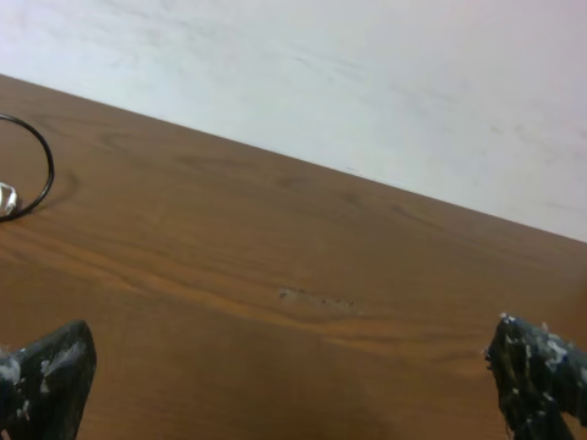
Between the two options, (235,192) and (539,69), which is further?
(539,69)

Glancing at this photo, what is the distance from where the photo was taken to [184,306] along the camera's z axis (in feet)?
1.018

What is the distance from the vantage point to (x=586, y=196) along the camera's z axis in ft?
1.938

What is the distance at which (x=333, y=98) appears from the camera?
545mm

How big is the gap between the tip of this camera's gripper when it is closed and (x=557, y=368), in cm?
5.6

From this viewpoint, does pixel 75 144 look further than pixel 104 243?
Yes

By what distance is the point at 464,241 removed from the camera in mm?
530

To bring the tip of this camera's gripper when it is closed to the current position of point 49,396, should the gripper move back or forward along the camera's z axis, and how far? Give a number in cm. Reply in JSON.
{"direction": "back", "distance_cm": 1.9}

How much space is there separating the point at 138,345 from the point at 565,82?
22.96 inches

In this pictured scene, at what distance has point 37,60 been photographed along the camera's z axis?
54.7cm

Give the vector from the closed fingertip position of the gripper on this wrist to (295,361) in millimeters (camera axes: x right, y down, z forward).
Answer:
(4, 71, 203)

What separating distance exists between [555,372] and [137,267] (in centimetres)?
31.2

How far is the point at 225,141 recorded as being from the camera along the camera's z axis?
1.906 ft

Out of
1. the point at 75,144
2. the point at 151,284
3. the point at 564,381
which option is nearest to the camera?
the point at 564,381

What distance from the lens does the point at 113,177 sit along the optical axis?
42.6 cm

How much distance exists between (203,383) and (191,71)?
427 mm

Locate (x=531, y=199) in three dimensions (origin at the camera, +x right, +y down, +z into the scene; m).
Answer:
(0.356, -0.030, 0.598)

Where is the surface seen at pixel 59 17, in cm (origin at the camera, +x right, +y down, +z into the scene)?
(-31.4, -27.2, 51.9)

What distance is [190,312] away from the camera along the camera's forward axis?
1.004ft

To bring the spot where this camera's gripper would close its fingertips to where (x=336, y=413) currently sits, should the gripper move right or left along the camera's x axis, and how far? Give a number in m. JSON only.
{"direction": "right", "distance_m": 0.032}

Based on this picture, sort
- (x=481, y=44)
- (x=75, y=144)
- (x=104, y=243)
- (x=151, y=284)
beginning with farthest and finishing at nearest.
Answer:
(x=481, y=44) → (x=75, y=144) → (x=104, y=243) → (x=151, y=284)

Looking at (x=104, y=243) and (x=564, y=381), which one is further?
(x=104, y=243)

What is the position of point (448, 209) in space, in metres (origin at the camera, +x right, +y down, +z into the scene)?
(0.230, -0.015, 0.594)

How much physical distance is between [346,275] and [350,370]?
11.3 centimetres

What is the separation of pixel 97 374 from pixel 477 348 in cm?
31.5

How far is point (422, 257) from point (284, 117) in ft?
0.878

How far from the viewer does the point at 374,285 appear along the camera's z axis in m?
0.398
